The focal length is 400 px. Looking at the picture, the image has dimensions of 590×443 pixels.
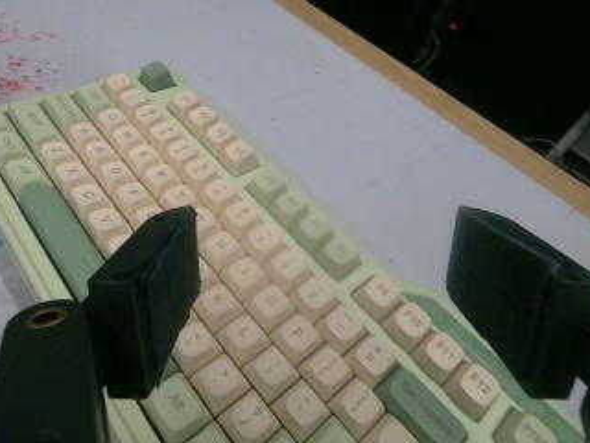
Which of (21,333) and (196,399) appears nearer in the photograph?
(21,333)

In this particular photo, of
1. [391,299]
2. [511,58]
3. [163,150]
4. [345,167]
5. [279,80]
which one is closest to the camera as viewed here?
[391,299]

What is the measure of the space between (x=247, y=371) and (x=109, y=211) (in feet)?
0.339

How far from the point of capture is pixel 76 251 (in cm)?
17.9

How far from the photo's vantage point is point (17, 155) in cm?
20.8

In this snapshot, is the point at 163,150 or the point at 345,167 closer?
the point at 163,150

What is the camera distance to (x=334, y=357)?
0.171 metres

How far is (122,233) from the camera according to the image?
0.191m

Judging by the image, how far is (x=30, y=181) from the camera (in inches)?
7.78

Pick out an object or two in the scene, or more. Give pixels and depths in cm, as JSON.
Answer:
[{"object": "keyboard", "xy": [181, 185], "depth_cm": 21.6}]

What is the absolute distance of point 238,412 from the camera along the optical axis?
14.9cm

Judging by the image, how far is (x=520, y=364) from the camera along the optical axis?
0.253 ft

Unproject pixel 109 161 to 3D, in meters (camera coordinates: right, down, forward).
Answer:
(-0.102, -0.033, 0.220)

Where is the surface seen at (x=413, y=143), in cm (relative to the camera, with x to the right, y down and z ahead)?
(10.7, -7.1, 36.1)

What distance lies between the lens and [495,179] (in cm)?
35.2

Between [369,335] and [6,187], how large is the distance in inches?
7.65

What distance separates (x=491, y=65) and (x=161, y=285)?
5.961 ft

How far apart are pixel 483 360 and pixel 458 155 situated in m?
0.224
